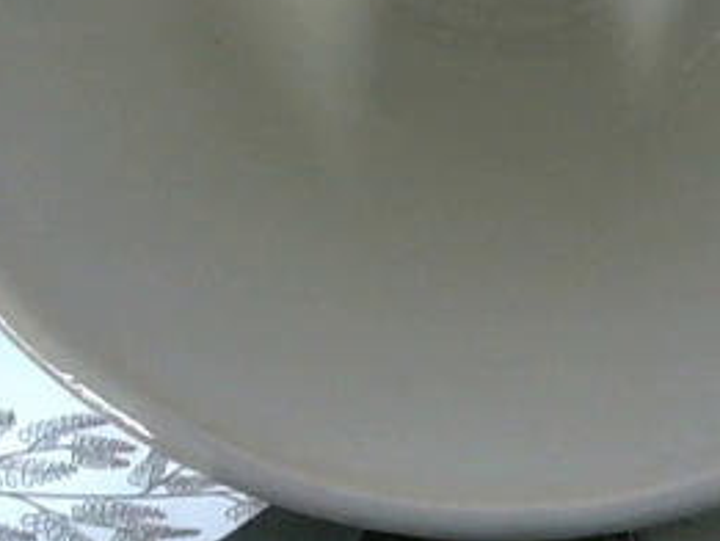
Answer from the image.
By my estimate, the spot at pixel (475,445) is 93mm from the camera.
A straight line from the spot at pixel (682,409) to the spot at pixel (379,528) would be 28mm long.
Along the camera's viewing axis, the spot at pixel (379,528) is 90mm out.
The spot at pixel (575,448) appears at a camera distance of 91mm.
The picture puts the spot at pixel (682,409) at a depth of 91mm.
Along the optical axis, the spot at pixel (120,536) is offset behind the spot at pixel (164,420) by 146mm.
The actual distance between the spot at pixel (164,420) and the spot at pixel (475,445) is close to 26mm.
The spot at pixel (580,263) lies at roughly 118mm from the camera.
